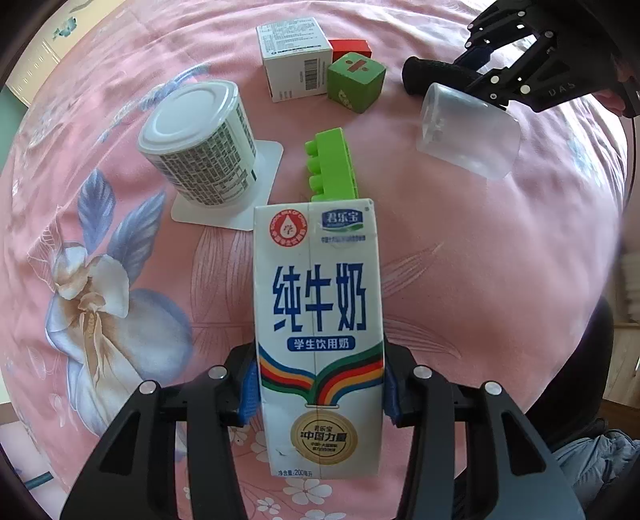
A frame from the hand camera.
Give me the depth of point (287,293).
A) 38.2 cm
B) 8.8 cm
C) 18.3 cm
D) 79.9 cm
B
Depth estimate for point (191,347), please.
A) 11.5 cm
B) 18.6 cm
A
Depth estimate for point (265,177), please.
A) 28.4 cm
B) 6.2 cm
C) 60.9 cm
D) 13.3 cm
D
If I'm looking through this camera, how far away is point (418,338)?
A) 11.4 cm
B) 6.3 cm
A
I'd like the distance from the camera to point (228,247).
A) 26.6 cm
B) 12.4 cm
B
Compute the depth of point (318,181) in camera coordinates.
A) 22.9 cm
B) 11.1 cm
B
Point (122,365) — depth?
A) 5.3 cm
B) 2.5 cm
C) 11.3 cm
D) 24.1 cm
C
